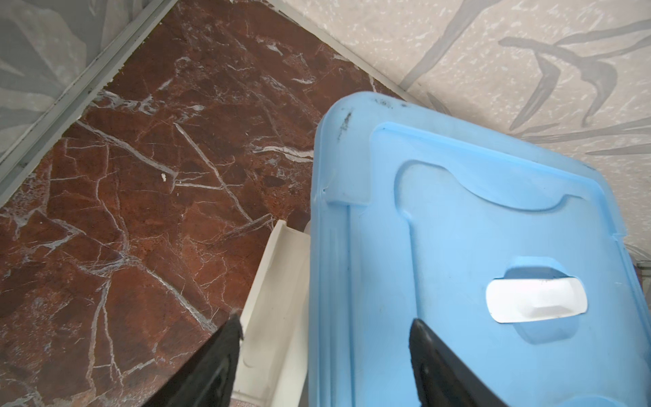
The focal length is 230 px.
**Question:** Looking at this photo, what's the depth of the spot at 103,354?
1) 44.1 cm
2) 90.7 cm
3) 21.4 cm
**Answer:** 3

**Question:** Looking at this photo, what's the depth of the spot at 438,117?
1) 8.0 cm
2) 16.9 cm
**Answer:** 2

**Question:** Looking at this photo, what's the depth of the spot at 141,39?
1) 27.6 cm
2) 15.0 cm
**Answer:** 1

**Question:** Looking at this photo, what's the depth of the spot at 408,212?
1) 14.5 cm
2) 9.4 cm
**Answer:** 1

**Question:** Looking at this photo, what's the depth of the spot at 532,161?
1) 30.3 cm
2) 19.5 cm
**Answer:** 2

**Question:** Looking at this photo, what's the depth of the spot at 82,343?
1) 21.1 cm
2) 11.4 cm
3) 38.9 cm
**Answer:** 1

